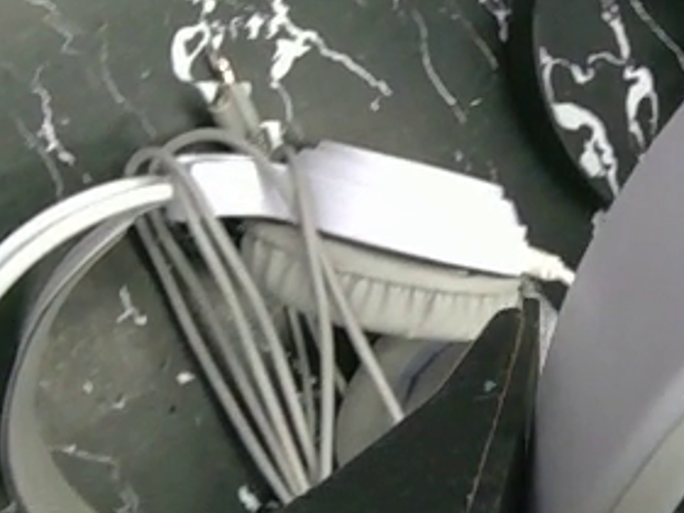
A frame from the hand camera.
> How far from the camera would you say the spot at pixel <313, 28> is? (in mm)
Approximately 439 mm
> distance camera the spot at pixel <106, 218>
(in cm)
Approximately 36.3 cm
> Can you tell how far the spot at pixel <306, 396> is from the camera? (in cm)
Approximately 39.8 cm
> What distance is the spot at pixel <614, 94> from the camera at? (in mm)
Approximately 508 mm
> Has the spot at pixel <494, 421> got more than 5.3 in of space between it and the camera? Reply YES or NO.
NO
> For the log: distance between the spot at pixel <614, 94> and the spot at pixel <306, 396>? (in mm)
Approximately 224 mm
